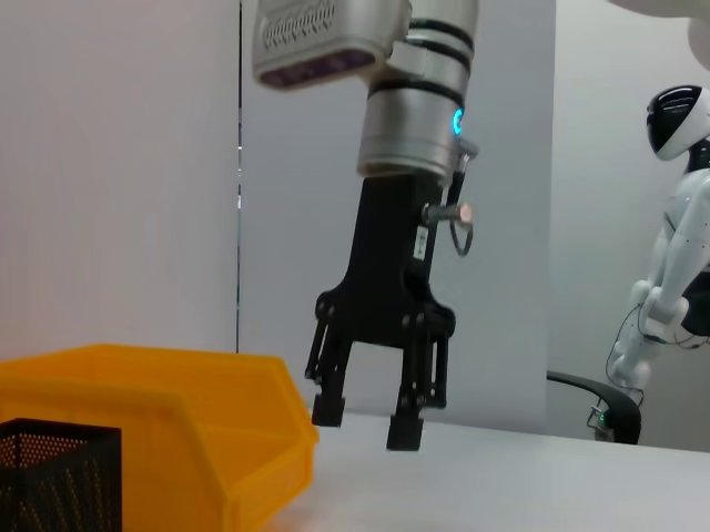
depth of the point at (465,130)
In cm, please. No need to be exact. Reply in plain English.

From the lens, the point at (465,130) is about 82 cm away.

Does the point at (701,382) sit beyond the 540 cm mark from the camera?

no

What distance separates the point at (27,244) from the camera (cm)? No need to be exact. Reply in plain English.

The estimated depth of the point at (27,244) from the camera is 59 cm.

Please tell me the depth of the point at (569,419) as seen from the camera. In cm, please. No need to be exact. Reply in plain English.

The point at (569,419) appears at a camera distance of 229 cm.

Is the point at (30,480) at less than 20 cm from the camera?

no

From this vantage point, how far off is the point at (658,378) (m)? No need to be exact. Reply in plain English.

In this image, the depth of the point at (658,378) is roughly 2.29 m.

